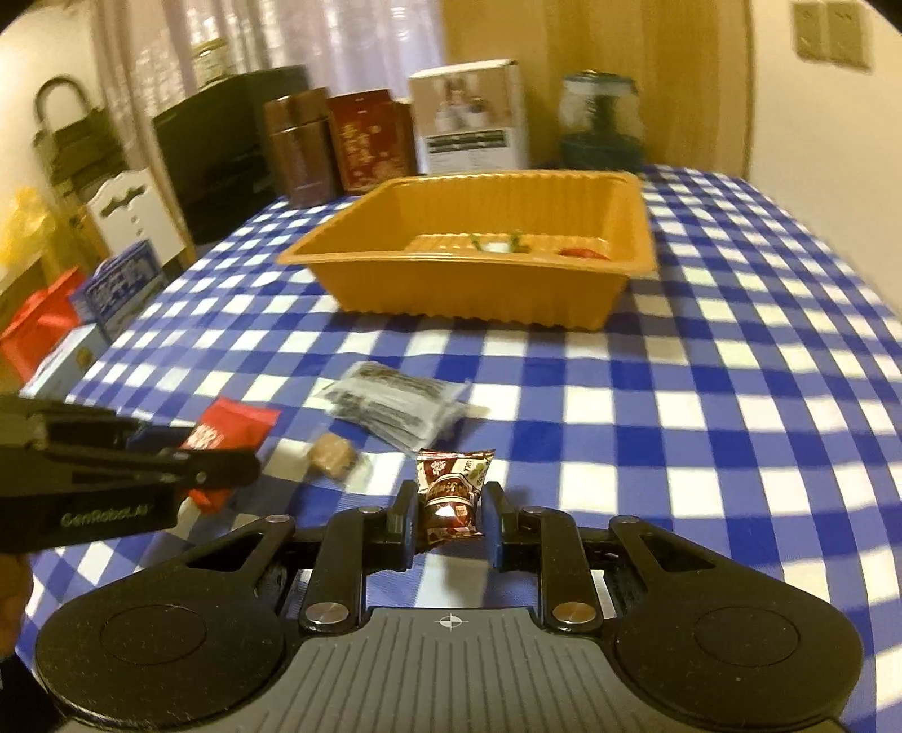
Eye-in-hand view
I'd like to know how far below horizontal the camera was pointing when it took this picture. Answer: ~40°
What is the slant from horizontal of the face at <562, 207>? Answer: ~75°
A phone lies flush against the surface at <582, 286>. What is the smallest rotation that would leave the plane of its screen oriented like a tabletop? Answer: ~74°
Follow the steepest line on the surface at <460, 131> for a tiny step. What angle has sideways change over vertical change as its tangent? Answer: ~1°
